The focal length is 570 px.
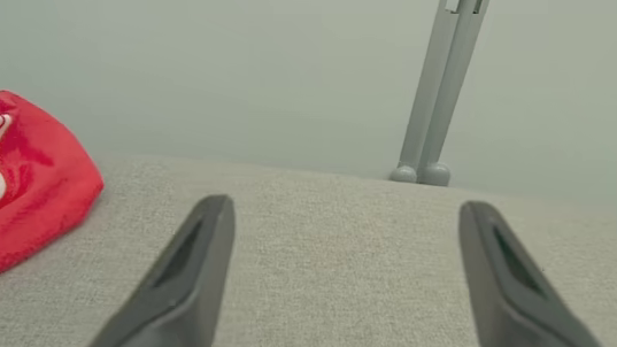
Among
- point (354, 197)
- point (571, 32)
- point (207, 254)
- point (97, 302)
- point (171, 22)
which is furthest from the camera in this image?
point (571, 32)

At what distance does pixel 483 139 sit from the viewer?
805mm

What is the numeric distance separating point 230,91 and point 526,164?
448 mm

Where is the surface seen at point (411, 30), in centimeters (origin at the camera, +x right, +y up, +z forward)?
(13.1, 18.2, 71.2)

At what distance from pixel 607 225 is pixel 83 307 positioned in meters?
0.41

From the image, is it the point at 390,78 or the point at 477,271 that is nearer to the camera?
the point at 477,271

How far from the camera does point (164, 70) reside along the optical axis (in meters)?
0.71

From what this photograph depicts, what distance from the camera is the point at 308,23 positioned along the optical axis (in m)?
0.70

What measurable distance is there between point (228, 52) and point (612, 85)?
1.751 feet

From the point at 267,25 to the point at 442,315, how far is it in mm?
479

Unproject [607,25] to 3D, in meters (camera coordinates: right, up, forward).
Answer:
(0.397, 0.197, 0.737)

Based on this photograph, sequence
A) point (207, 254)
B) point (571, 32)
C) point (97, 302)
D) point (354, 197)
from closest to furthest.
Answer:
1. point (207, 254)
2. point (97, 302)
3. point (354, 197)
4. point (571, 32)

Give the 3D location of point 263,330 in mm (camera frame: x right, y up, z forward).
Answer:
(-23, -80, 287)

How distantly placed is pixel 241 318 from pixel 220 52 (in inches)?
18.95

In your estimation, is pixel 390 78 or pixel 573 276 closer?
pixel 573 276

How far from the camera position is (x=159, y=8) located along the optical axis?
0.68m

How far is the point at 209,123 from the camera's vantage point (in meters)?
0.75

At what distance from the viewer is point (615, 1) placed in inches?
28.48

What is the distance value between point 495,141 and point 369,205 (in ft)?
1.46

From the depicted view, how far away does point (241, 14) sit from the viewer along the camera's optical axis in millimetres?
688

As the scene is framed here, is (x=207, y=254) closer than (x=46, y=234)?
Yes

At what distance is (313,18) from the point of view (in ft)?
2.29

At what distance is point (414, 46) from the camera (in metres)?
0.72
